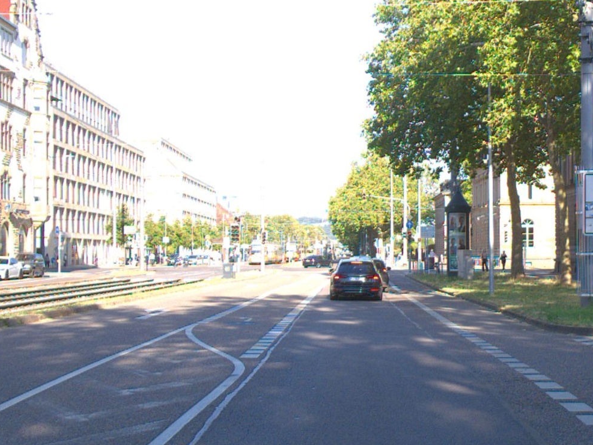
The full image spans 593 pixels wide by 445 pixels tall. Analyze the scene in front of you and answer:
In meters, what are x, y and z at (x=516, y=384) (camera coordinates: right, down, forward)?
(2.40, 1.68, 10.36)

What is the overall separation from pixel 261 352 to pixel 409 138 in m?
33.4

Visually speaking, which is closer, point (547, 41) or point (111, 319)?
point (111, 319)

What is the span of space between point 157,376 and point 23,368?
2025 millimetres

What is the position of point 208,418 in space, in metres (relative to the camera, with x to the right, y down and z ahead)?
(-0.76, 1.63, 8.59)

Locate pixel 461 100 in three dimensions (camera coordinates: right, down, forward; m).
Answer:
(7.30, -5.15, 42.52)

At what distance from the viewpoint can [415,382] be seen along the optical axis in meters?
10.8

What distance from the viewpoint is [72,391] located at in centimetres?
1035

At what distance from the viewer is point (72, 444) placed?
7.50m

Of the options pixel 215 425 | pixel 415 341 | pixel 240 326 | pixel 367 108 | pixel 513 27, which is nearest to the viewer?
pixel 215 425

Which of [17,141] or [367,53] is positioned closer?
[367,53]

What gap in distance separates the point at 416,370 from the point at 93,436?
16.3 ft

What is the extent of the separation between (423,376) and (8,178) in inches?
2797

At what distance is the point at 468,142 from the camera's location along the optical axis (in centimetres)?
4653

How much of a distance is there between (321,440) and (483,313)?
1910cm

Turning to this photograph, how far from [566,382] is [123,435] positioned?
5.00 m

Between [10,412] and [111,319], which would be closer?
[10,412]

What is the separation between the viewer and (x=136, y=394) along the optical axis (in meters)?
10.1

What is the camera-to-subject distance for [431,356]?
13.8 metres

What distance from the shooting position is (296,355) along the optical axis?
14.1 metres

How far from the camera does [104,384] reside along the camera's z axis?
10846 millimetres

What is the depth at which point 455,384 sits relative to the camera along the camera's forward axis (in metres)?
10.4

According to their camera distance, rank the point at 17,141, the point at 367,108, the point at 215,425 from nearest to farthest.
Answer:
the point at 215,425 < the point at 367,108 < the point at 17,141
